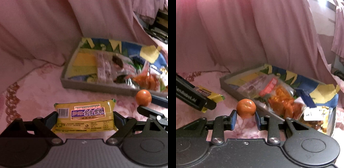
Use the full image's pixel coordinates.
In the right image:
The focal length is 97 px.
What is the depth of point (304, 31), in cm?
29.4
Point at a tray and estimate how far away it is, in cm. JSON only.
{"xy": [230, 88], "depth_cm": 27.7}
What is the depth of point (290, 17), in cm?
30.8
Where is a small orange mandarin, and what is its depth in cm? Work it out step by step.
Position in the image: (246, 108)
Opposite edges: (241, 99), (250, 117)
Apparent size = √((250 - 241)² + (117 - 99)²) = 20 px
True size ≈ 2.9 cm
Depth = focal length · true size / apparent size = 97 · 2.9 / 20 = 14.1 cm
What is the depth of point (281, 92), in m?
0.191
